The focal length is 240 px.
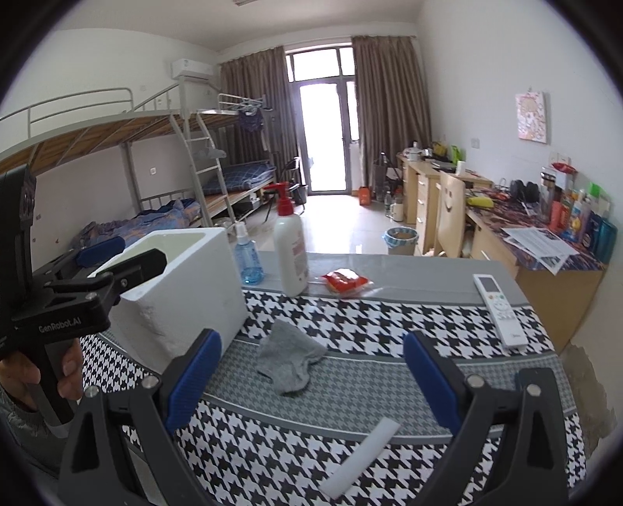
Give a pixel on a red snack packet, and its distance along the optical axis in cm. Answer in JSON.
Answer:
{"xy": [345, 282], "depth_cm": 41.5}

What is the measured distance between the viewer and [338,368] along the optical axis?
291 millimetres

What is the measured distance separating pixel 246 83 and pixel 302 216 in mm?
2642

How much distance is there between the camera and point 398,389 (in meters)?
0.25

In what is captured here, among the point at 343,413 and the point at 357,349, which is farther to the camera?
the point at 357,349

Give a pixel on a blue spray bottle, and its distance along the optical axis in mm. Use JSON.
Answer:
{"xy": [247, 259], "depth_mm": 465}

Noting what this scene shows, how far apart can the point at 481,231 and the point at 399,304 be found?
2.051ft

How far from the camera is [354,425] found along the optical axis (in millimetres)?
217

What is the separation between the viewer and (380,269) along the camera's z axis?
1.584ft

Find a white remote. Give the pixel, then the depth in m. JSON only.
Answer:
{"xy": [500, 310], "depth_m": 0.300}

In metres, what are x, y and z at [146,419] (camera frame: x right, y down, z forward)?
(-0.050, 0.046, 0.047)

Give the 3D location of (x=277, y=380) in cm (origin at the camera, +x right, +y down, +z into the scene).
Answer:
(-4.2, 14.0, 26.6)

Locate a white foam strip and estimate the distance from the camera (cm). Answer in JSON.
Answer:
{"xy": [360, 454], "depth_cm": 17.9}

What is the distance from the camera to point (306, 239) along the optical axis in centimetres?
248.5

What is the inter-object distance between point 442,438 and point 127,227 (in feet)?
6.48

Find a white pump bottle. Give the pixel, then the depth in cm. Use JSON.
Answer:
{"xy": [290, 253], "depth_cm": 39.1}

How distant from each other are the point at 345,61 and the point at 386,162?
6.388ft

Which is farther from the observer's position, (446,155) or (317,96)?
(317,96)

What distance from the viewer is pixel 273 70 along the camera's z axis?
2.88 m

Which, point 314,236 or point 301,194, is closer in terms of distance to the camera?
point 314,236

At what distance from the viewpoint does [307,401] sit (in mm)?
251

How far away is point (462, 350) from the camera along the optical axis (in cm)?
27.8
